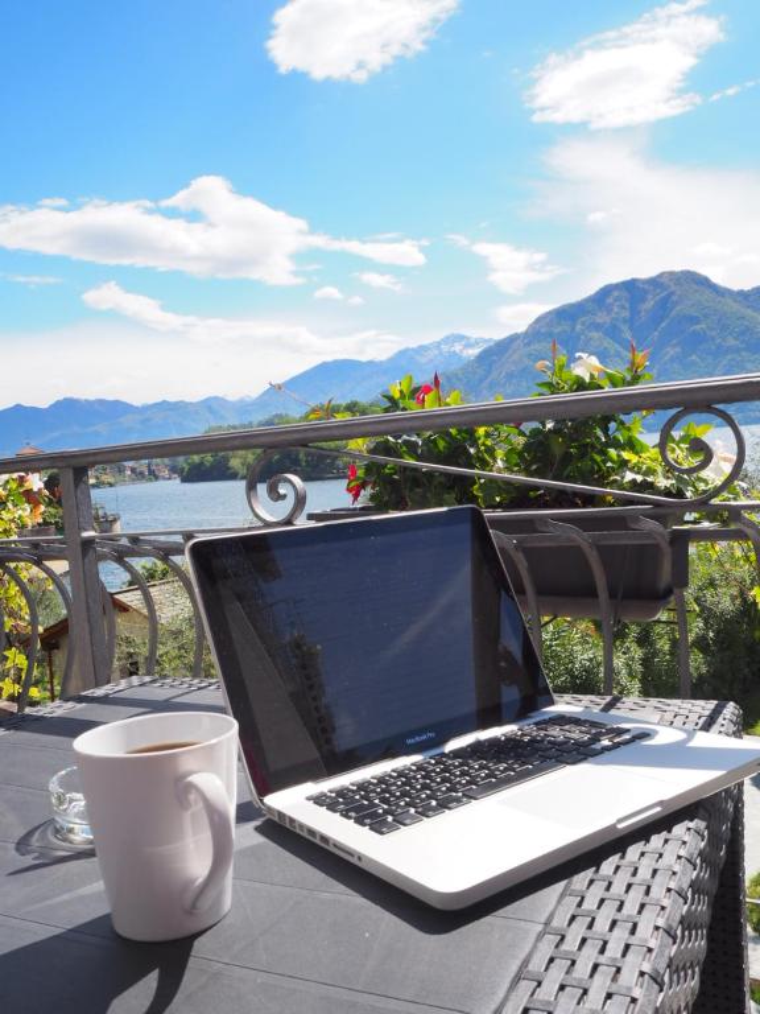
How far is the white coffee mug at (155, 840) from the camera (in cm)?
58.0
